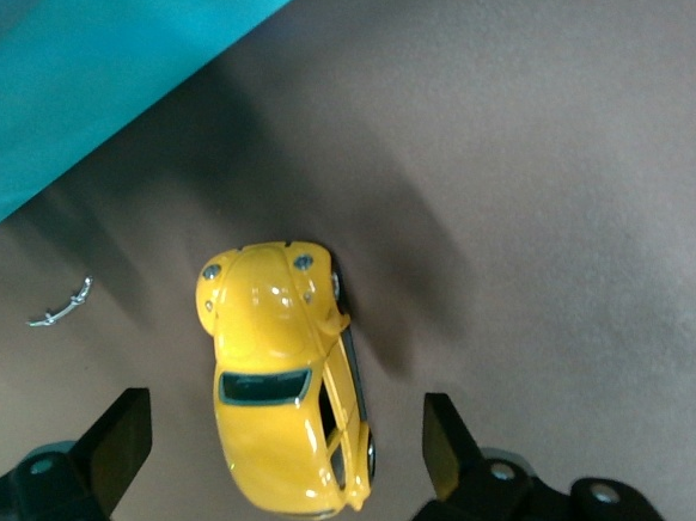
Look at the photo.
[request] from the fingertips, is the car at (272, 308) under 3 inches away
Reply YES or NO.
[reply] YES
